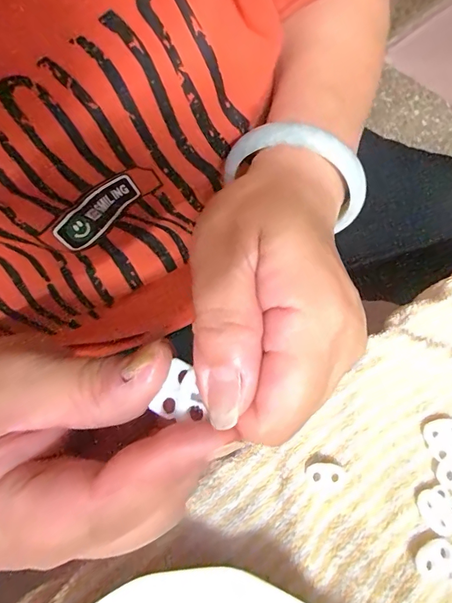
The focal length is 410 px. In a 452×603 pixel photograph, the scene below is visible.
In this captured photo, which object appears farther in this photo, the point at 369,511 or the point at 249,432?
the point at 369,511

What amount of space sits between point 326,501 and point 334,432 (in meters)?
0.037

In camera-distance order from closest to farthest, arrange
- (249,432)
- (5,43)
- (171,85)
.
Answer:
1. (249,432)
2. (5,43)
3. (171,85)

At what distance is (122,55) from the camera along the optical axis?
0.576 feet

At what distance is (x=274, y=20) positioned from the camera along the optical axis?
0.204m

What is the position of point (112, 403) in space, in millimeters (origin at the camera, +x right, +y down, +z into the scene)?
(-36, 32, 134)

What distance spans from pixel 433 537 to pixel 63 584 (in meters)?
0.200

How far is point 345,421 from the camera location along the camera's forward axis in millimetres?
246

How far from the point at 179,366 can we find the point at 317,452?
141 millimetres

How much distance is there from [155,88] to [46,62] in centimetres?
4.5

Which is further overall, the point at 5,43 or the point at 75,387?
the point at 5,43

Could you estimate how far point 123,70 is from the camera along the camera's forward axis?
17.8 centimetres

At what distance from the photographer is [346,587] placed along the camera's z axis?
0.704 ft

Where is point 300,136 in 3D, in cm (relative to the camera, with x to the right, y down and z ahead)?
(3.2, -7.2, 17.6)

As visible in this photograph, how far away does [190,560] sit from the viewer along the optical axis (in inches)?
8.64

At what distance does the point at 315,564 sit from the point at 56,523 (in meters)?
0.158

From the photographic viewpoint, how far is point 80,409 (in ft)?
0.443

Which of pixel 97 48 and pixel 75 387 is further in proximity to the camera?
pixel 97 48

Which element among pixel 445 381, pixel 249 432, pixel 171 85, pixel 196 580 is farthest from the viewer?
pixel 445 381

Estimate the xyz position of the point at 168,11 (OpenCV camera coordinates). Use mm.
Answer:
(-25, -125, 175)

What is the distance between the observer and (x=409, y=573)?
21.3 centimetres

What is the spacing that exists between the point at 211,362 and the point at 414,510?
6.87 inches

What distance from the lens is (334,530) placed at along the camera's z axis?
0.227 m
